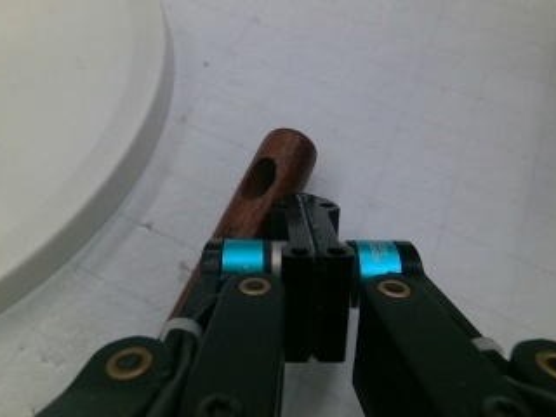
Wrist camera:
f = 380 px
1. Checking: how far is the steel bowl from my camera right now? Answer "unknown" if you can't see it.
unknown
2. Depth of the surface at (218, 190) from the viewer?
0.122 m
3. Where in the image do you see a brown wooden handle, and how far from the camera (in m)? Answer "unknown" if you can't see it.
(264, 183), 0.097 m
